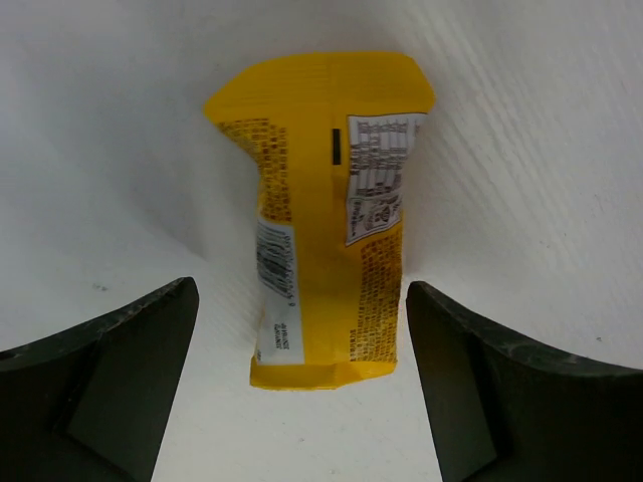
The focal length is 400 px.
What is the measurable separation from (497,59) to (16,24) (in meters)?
0.15

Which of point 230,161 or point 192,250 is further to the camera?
point 192,250

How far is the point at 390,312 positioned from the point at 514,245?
5.3 centimetres

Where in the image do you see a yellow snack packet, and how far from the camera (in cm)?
(332, 221), 11.5 cm

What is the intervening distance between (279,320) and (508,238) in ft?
0.29

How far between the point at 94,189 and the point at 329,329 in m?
0.10

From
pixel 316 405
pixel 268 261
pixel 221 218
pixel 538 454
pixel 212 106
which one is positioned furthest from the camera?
pixel 316 405

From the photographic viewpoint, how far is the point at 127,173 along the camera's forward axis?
0.15 metres

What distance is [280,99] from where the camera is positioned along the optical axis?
10.4cm

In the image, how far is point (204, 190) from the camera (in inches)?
5.76

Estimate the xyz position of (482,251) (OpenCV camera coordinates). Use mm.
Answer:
(64, 3, 149)

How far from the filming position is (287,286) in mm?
131

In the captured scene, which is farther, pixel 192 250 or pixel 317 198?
pixel 192 250

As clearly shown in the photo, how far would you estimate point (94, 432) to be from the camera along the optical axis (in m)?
0.08

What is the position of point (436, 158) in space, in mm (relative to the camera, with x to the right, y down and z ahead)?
(41, -29, 132)

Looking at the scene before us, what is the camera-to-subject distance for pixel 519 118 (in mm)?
123

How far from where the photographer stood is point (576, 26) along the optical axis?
109 mm

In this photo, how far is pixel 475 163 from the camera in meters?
0.13
